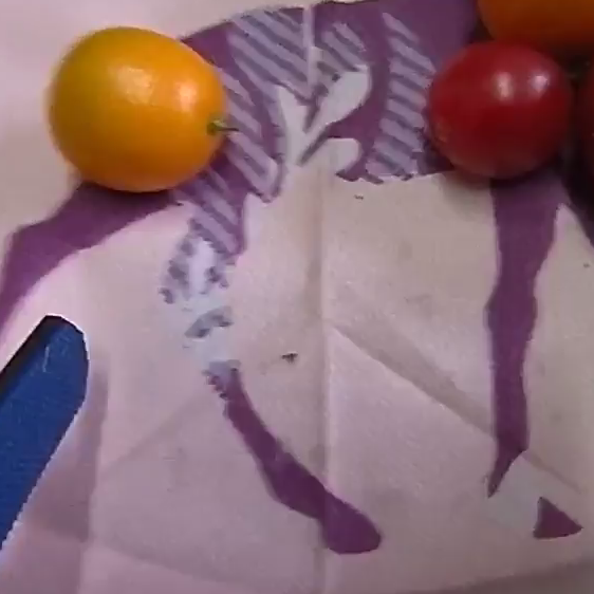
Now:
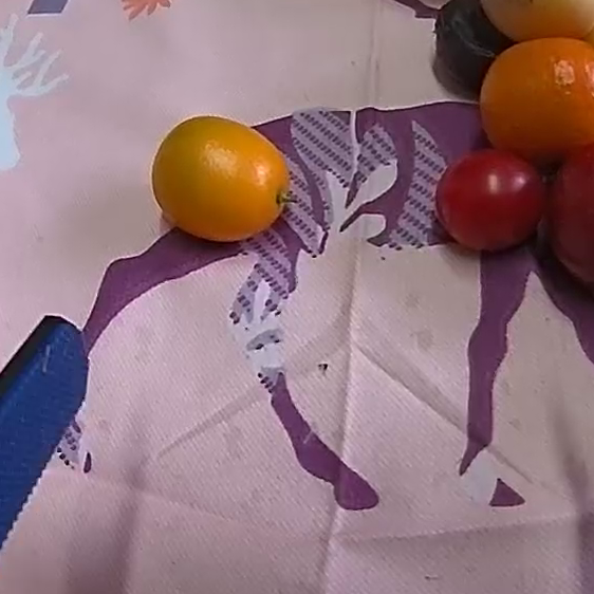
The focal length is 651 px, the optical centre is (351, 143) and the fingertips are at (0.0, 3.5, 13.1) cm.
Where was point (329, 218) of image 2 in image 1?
[284, 147]
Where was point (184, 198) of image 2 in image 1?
[88, 137]
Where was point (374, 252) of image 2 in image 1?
[346, 189]
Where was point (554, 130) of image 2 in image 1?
[580, 9]
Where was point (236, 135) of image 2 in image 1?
[153, 49]
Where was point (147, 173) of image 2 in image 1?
[43, 110]
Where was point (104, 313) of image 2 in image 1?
[6, 299]
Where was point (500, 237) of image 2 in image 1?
[515, 159]
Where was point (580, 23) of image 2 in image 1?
out of view
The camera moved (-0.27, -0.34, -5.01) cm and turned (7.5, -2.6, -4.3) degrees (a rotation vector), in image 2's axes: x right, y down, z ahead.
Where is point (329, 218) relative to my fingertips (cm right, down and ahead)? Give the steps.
In image 1: (284, 147)
Lens distortion: small
Without the rotation = (284, 147) rotated by (-7.5, 2.6, 4.3) degrees = (310, 229)
Shift in x = 310 - 329 = -19 px
Pixels from centre = 310 - 351 = -41 px
Depth = (focal length × move right - pixels from centre × move ahead) / shift = (651 × (-0.27) - (-41) × (-5.01)) / (-19) = (-175.77 - 205.41) / (-19) = -381.18 / (-19) = 20.1 cm
Right of the camera = (x - centre x) × depth / focal length = (329 - 351) × 20.1 / 651 = -0.7 cm
Down from the camera = (y - centre y) × depth / focal length = (218 - 143) × 20.1 / 651 = 2.3 cm
From the fingertips = (right, down, depth) - fingertips = (-0.7, 2.3, 20.1) - (0.0, 3.5, 13.1) = (-0.7, -1.2, 7.0) cm
If I closed now, would that point be between the fingertips? no
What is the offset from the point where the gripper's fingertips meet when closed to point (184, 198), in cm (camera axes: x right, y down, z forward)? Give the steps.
In image 1: (88, 137)
Lens distortion: too large to triangulate
Depth ≈ 17.8 cm
Right of the camera = (x - centre x) × depth / focal length = (184 - 351) × 17.8 / 651 = -4.6 cm
Down from the camera = (y - centre y) × depth / focal length = (198 - 143) × 17.8 / 651 = 1.5 cm
From the fingertips = (right, down, depth) - fingertips = (-4.6, 1.5, 17.8) - (0.0, 3.5, 13.1) = (-4.6, -2.0, 4.7) cm
If I closed now, would that point be between the fingertips? no
